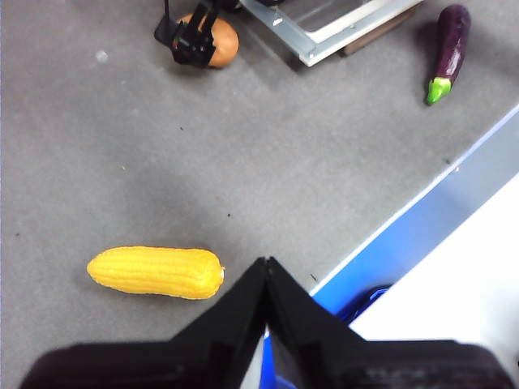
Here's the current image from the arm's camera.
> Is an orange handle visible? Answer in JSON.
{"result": false}
